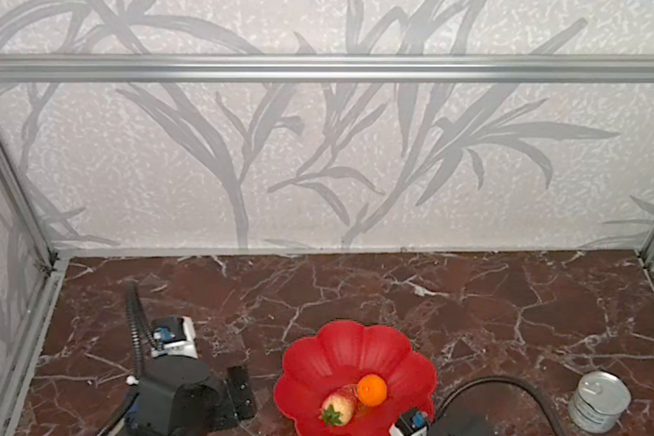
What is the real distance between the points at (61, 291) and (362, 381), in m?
0.595
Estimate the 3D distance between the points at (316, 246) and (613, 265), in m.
0.577
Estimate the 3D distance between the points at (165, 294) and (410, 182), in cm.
49.6
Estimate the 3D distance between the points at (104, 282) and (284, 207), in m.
0.366
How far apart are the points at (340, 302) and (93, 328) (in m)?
0.443
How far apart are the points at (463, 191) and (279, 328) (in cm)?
42.5
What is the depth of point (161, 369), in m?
0.625
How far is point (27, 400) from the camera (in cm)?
103.0
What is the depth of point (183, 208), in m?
1.203
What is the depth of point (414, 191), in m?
1.179
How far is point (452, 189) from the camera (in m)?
1.180
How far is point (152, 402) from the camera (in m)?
0.604
